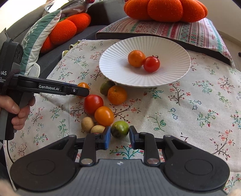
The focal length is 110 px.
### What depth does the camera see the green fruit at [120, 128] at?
139 mm.

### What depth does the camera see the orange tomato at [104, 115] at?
186 mm.

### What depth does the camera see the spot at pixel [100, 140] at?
95 mm.

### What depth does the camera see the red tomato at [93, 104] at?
203 mm.

